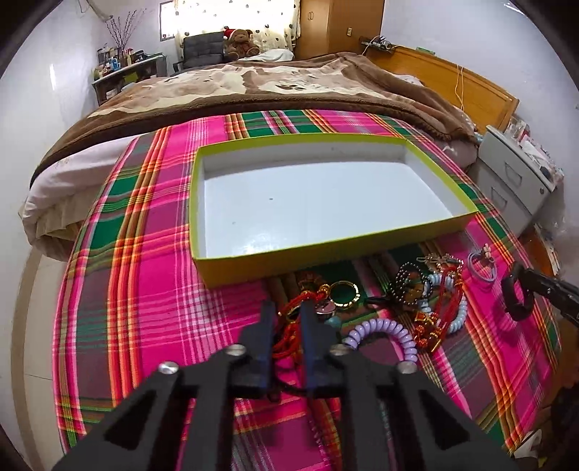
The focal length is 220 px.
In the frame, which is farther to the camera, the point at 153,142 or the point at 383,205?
the point at 153,142

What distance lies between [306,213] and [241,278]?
84 mm

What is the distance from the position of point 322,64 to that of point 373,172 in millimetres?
1686

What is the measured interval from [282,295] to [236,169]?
0.497ft

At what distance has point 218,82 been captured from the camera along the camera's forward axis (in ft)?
2.57

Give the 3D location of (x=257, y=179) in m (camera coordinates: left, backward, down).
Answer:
(0.029, -0.218, -0.071)

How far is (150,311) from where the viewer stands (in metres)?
0.13

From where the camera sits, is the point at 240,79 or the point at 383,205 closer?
the point at 383,205

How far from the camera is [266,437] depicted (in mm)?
91

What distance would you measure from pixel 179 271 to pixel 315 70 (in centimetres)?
154.1

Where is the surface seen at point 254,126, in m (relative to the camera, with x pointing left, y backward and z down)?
(0.050, -0.310, -0.193)

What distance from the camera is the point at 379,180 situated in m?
0.23

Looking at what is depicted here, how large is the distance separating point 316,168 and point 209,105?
37.1 cm

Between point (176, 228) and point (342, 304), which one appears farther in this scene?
point (176, 228)

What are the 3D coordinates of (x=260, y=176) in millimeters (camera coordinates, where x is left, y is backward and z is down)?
(27, -221, -75)

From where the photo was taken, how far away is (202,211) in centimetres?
18.1

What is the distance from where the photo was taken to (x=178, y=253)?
161mm

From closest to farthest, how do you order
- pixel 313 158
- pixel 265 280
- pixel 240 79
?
pixel 265 280, pixel 313 158, pixel 240 79

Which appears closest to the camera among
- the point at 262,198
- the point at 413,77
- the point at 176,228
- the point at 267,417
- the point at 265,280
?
the point at 267,417

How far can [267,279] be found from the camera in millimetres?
153

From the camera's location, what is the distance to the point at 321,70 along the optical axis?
1150 mm

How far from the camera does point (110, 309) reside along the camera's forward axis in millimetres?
125

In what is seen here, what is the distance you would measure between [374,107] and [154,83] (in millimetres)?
1307
